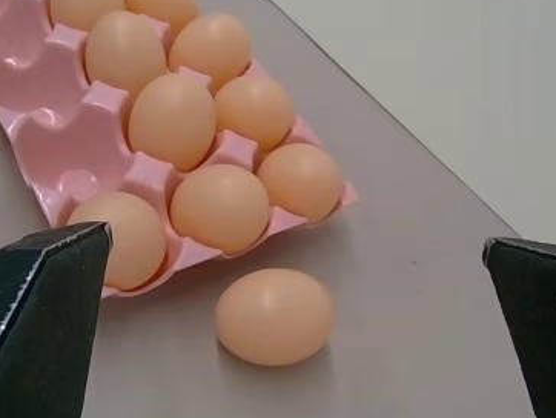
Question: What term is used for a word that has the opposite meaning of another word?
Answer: An antonym

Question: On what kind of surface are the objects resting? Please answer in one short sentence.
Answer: The objects are resting on a plain, flat grey surface.

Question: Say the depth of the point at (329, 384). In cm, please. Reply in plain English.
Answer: The camera's distance to the point at (329, 384) comes out to 24.4 cm.

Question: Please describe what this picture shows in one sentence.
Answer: The picture shows a pink tray holding several light brown eggs, with one more egg lying outside it between two dark gripper fingers.

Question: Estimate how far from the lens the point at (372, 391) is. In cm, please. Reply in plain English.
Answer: In this image, the depth of the point at (372, 391) is roughly 24.5 cm.

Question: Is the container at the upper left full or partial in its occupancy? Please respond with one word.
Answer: Partial

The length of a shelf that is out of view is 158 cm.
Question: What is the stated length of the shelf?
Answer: It is 158 cm.

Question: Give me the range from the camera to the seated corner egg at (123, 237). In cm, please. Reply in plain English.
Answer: The depth of the seated corner egg at (123, 237) is 22.3 cm.

